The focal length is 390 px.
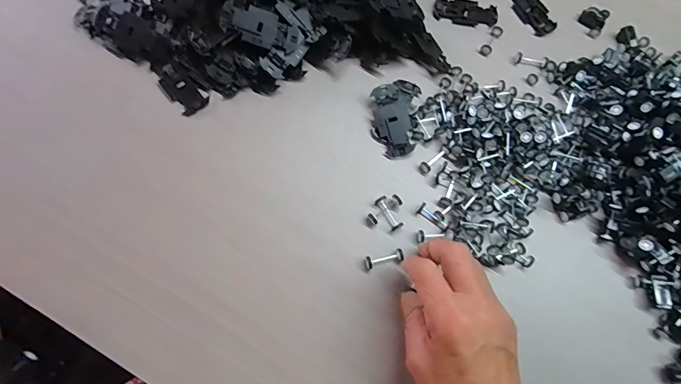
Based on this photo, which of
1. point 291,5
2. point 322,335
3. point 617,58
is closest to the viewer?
point 322,335

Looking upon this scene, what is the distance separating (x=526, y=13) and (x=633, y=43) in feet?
0.366

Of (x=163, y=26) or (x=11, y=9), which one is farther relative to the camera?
(x=11, y=9)

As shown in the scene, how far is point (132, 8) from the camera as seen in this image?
13.97 inches

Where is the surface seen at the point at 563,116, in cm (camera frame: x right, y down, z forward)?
(21.3, -7.2, 37.3)

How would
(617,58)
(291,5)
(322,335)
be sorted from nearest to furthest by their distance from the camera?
(322,335) < (291,5) < (617,58)

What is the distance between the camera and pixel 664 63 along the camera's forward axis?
15.49 inches

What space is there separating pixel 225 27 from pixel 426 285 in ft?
0.857

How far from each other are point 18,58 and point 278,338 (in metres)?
0.417

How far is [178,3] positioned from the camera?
34.3cm

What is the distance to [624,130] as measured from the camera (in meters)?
0.354

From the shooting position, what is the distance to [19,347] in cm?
69.2

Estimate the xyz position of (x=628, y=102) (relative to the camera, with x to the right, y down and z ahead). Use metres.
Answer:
(0.274, -0.085, 0.369)

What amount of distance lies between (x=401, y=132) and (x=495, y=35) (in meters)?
0.154

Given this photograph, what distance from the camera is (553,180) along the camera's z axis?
1.139 feet

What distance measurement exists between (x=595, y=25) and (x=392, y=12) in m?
0.227

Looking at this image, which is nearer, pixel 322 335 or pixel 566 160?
pixel 322 335

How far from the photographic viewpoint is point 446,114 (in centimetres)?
36.1

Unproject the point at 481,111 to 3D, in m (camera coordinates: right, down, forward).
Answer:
(0.127, -0.072, 0.351)

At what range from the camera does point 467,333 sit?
0.236 metres

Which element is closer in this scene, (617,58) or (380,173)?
(380,173)

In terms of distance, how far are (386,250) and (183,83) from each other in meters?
0.234

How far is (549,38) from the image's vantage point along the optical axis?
1.315 ft
